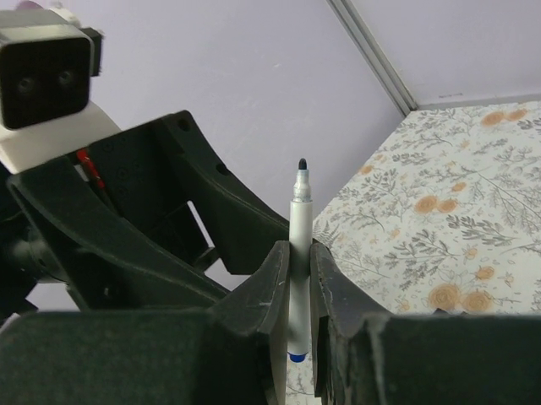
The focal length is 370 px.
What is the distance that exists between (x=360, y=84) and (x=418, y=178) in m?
0.306

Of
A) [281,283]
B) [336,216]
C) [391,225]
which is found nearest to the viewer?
[281,283]

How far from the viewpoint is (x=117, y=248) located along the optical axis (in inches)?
5.92

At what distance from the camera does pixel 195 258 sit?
0.729 ft

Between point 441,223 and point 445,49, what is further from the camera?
point 445,49

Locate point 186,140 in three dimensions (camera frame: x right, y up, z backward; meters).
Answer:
(-0.045, 0.034, -0.203)

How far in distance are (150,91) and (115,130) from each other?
1.697 feet

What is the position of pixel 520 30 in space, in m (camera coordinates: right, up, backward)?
(0.382, 0.263, -0.525)

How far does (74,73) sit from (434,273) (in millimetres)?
438

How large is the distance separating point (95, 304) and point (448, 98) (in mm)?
790

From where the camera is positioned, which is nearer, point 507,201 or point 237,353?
point 237,353

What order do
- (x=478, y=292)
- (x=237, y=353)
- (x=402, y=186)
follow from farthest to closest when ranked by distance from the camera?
(x=402, y=186), (x=478, y=292), (x=237, y=353)

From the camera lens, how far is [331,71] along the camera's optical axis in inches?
31.02

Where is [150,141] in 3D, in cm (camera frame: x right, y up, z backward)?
(-6.4, 3.3, -20.2)

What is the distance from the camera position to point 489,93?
0.661 m

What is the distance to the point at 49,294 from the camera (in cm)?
67.1

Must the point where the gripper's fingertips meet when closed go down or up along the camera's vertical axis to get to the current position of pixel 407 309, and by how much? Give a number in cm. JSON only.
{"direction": "down", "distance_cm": 11.5}

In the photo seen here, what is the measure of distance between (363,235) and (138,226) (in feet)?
1.581

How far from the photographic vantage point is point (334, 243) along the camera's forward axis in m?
0.657

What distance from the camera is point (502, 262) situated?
39.7 cm

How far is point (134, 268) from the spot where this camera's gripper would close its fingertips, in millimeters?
66

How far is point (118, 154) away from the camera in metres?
0.188

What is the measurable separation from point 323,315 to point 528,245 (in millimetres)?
418

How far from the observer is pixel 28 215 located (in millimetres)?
151

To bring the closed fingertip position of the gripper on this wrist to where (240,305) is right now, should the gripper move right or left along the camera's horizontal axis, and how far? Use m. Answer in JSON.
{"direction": "left", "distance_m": 0.019}

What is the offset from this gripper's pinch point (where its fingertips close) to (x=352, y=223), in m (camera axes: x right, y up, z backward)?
(0.139, -0.018, -0.517)

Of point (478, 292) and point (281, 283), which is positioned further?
point (478, 292)
